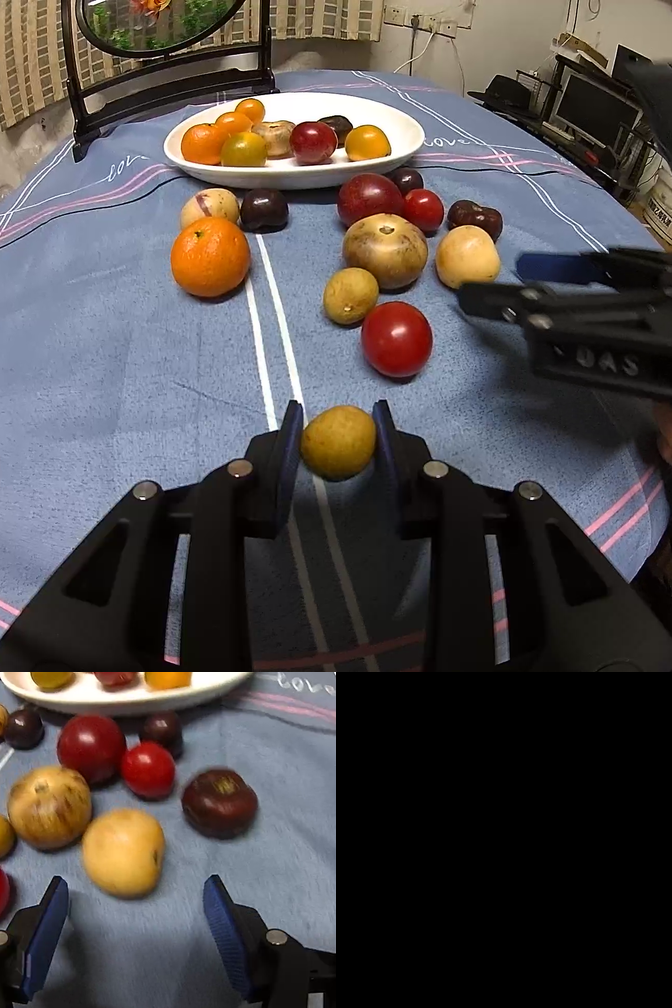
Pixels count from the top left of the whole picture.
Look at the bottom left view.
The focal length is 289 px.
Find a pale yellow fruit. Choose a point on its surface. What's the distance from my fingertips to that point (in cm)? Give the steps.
Where the fingertips would meet: pixel (140, 888), depth ≈ 12.9 cm
Pale yellow fruit: pixel (122, 851), depth ≈ 11.6 cm
Ahead = object depth - fingertip depth = 11.6 - 12.9 = -1.3 cm
Right of the fingertips ≈ -0.7 cm
Down from the fingertips ≈ -1.9 cm
Total distance = √(ahead² + right² + down²) = √((-1.3)² + (-0.7)² + (-1.9)²) = 2.4 cm
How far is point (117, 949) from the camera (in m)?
0.12
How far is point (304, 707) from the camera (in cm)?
20.8
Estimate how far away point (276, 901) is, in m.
0.12
